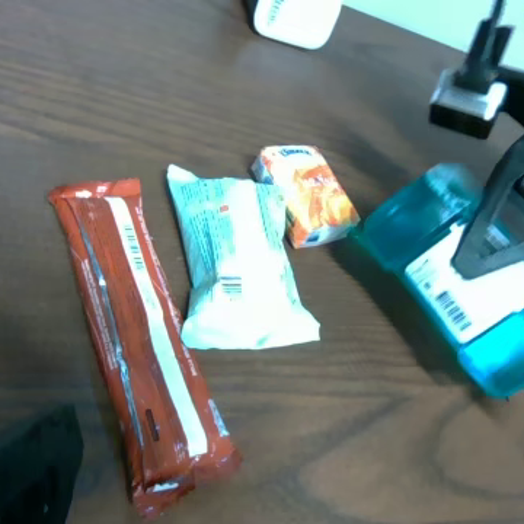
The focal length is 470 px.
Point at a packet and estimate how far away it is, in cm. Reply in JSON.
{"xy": [249, 315], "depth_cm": 24.9}
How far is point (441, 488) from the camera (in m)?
0.282
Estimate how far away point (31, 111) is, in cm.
29.3
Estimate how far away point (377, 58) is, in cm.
57.8
